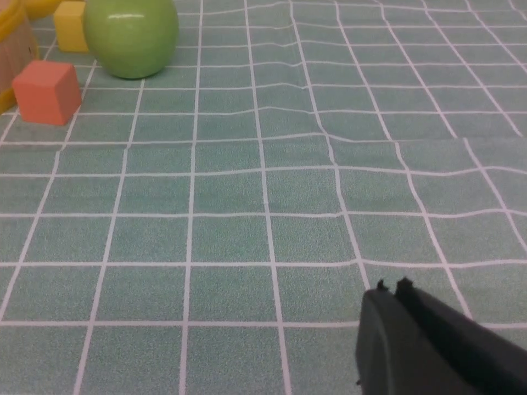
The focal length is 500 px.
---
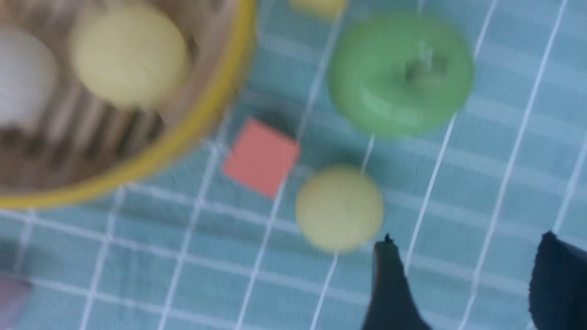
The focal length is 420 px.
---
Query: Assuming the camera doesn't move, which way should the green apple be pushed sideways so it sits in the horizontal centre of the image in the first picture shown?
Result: right
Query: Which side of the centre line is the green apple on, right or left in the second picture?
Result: right
